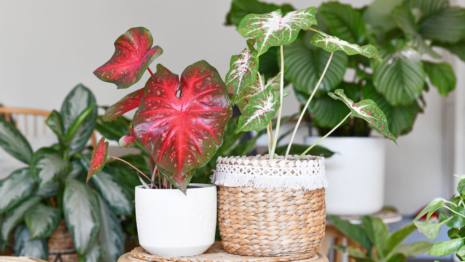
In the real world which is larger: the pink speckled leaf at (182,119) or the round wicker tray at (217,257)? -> round wicker tray
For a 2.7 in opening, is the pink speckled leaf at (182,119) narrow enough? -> No.
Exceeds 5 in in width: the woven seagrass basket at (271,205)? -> Yes.
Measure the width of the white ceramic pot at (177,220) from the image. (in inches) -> 5.1
